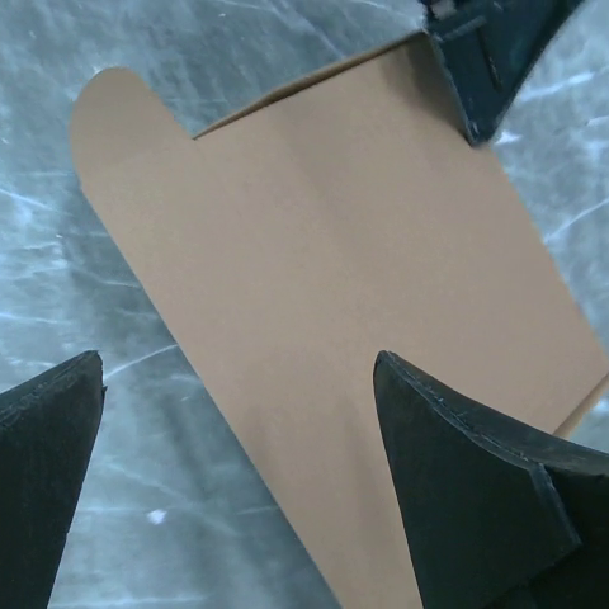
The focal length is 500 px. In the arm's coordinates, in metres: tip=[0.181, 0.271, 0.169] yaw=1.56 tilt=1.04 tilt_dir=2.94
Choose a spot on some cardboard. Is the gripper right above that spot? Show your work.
Cardboard: at (347, 292)
Going straight down, the gripper lands at: (169, 365)
Offset right in the picture ≈ 0.083 m
Offset up in the picture ≈ 0.038 m
Picture right, in the arm's axes = (cos(yaw), sin(yaw)) = (cos(1.56), sin(1.56)) = (0.011, 1.000)
Picture up, in the arm's axes = (-sin(yaw), cos(yaw)) = (-1.000, 0.011)
Move = offset right * picture right + offset up * picture up = 0.083 * (0.011, 1.000) + 0.038 * (-1.000, 0.011) = (-0.037, 0.083) m
Target = tip + move = (0.181, 0.271) + (-0.037, 0.083) = (0.144, 0.354) m
Distance to move = sqrt((-0.037)^2 + 0.083^2) = 0.091 m
Lined up (within 0.02 m)? 0.091 >= 0.02, so no
